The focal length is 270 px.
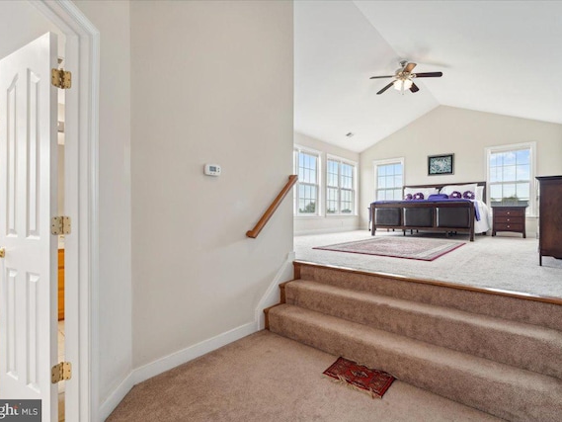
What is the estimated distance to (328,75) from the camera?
188 inches

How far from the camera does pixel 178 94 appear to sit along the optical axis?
180cm

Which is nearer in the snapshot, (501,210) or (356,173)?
(501,210)

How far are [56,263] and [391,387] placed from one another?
74.6 inches

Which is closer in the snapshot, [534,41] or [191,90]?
[191,90]

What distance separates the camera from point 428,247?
3.99 m

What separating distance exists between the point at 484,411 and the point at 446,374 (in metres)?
0.21

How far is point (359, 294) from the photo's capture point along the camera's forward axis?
87.1 inches

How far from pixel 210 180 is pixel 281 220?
0.87 meters

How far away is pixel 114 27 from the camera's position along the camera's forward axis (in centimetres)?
146

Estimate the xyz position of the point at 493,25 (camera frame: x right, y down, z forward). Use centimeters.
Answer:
(251, -220, 308)

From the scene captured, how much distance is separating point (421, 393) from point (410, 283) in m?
0.75

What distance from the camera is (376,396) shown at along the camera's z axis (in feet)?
4.81

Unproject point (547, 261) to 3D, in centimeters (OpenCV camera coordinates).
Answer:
(299, 56, 289)

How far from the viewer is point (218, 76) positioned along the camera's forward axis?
2032 mm

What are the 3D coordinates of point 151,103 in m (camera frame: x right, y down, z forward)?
(-0.79, -0.66, 1.67)

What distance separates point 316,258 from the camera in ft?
10.1

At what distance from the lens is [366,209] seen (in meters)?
8.35

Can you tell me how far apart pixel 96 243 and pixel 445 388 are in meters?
2.01

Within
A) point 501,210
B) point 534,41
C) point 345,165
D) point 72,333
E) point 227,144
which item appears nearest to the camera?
point 72,333

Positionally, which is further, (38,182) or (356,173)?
(356,173)

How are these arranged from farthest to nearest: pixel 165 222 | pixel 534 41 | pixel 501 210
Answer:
pixel 501 210 > pixel 534 41 > pixel 165 222

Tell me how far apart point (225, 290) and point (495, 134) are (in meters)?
7.26
